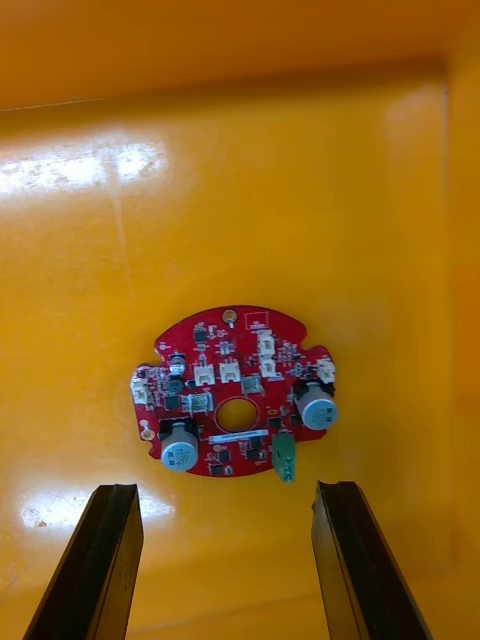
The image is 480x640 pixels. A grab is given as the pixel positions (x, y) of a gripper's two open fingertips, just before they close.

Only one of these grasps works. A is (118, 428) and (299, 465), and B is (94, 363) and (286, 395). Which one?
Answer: A

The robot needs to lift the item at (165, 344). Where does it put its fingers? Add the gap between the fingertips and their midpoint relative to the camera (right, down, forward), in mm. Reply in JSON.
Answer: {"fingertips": [[244, 467], [334, 328]], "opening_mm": 80, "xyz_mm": [27, 42, 184]}

